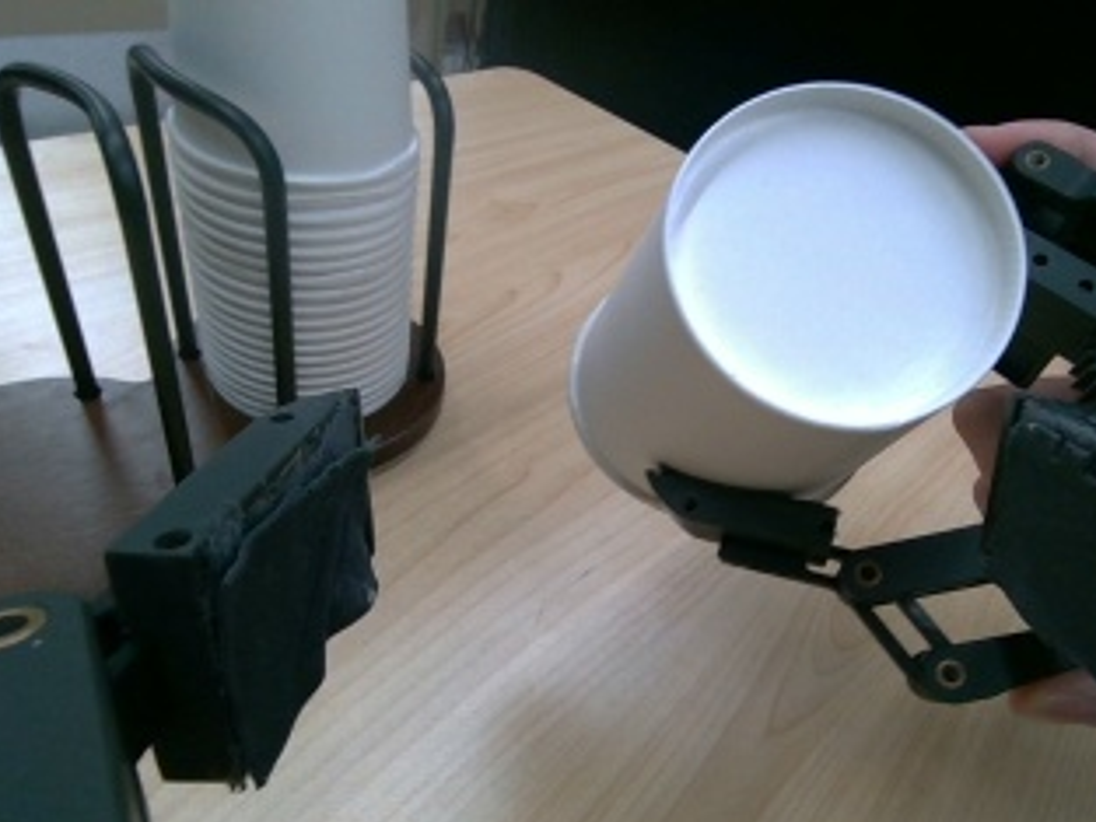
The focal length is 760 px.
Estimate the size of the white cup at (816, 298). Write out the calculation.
Actual size ≈ 7.2 cm
Edges: (708, 477), (930, 113)
Size in the image = √((930 − 708)² + (477 − 113)²) = 426 px
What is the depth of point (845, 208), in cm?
11.6
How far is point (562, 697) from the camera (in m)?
0.234
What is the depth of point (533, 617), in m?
0.253
